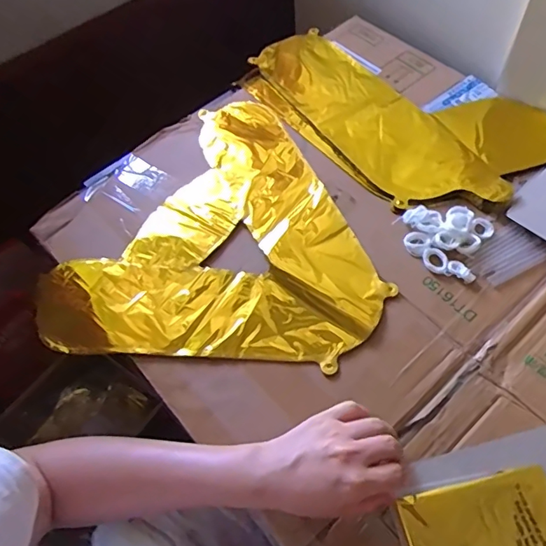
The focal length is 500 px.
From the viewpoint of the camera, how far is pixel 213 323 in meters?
0.517

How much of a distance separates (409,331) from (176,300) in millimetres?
246

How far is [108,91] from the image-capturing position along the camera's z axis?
1048 millimetres

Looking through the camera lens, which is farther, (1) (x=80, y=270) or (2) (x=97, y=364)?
(2) (x=97, y=364)

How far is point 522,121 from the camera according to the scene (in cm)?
63.5

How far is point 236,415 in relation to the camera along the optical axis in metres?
0.480

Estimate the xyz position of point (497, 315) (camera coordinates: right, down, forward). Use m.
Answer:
(0.228, 0.044, 0.504)

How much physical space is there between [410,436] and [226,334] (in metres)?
0.202

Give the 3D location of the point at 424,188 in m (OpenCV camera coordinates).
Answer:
(0.177, -0.100, 0.583)

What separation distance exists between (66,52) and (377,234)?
2.338ft

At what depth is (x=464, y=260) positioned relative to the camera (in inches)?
21.09

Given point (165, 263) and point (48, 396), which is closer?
point (165, 263)

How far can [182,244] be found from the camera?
57.0 centimetres

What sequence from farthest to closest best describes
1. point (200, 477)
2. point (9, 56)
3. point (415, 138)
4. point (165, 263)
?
point (9, 56) > point (415, 138) > point (165, 263) > point (200, 477)

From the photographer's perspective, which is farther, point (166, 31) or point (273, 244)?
point (166, 31)

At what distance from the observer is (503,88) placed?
670mm

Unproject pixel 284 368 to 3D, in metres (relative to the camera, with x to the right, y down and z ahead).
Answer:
(0.012, 0.094, 0.493)

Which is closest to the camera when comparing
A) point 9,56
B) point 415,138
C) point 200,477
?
point 200,477

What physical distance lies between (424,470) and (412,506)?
32mm

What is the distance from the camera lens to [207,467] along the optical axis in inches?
15.74

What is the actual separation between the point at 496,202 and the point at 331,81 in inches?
11.50

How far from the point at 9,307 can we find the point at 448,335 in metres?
0.903

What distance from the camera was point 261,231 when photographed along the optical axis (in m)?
0.570
